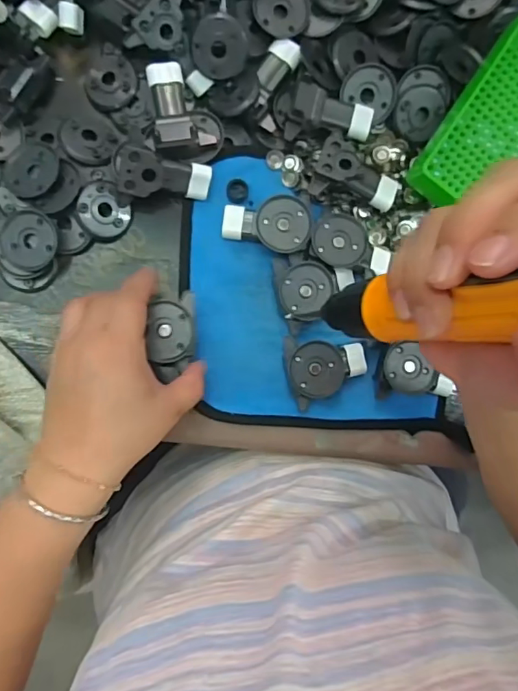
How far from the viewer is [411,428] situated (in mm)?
398

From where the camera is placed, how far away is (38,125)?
38.0 centimetres

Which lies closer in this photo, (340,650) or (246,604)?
(340,650)

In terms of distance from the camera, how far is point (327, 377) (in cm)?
37.3

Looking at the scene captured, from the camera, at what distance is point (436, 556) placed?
0.298 meters

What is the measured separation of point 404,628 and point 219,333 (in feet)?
0.755

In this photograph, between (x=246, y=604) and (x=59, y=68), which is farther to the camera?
(x=59, y=68)

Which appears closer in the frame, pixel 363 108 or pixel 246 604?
pixel 246 604

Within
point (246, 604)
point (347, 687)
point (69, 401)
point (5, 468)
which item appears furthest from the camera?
point (5, 468)

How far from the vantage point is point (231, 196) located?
1.287 feet

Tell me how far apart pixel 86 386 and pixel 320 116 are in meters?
0.263

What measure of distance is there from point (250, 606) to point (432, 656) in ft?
0.299

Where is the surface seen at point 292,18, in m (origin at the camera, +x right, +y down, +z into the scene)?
(0.025, -0.248, 0.387)

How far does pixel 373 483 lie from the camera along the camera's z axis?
1.249ft

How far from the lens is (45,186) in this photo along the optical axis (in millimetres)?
360

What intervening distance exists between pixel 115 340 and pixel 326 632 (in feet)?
0.638

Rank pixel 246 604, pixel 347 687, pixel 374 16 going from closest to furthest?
pixel 347 687
pixel 246 604
pixel 374 16

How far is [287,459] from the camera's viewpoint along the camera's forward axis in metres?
0.388

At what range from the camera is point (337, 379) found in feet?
1.235

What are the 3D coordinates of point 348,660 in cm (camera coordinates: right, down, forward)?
(4.3, 15.0, 23.1)

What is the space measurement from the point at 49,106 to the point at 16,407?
0.757ft

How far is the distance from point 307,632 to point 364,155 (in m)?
0.330

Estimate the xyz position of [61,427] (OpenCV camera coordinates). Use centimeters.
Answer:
(-11.6, 4.8, 28.8)
